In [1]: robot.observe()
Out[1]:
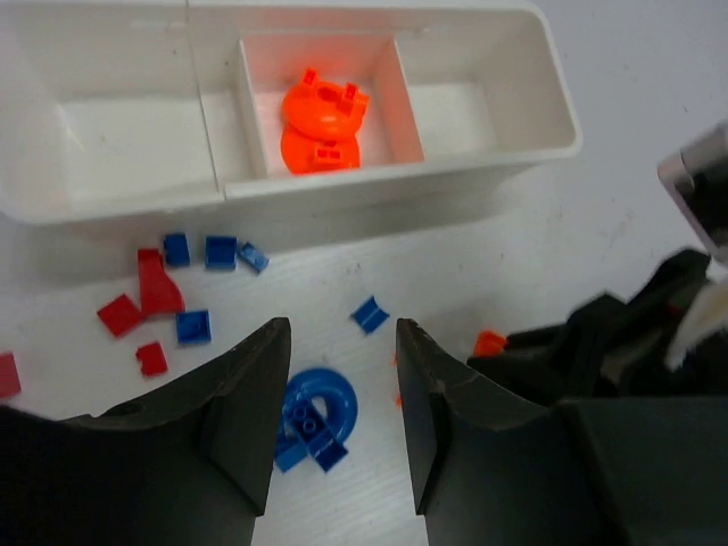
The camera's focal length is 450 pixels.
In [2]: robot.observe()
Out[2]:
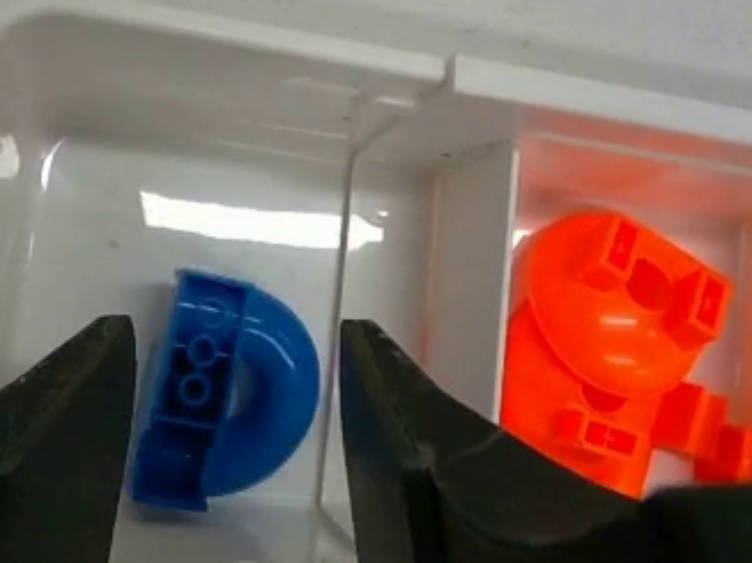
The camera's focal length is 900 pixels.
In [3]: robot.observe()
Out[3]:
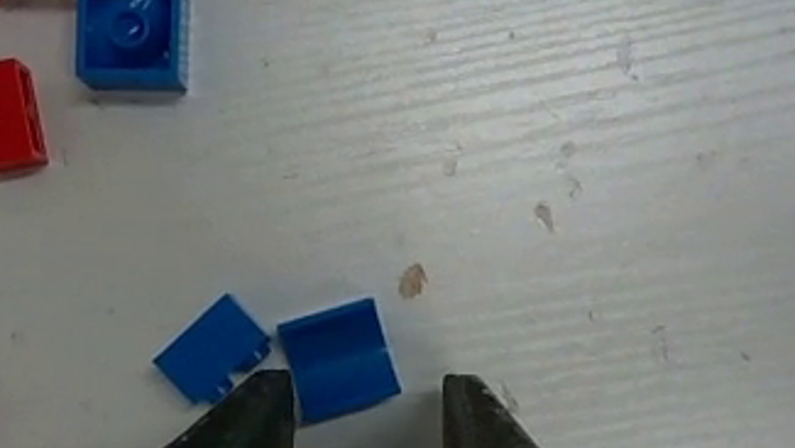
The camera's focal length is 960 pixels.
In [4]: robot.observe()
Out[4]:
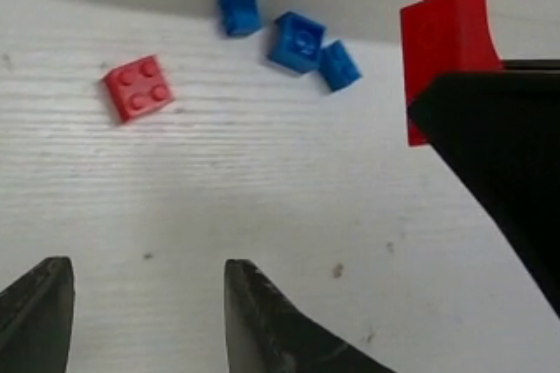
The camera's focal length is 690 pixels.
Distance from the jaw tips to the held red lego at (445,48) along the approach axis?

About 1.3 in

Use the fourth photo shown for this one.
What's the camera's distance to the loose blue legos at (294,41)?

About 9.1 in

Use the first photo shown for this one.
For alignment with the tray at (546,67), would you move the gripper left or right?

Right

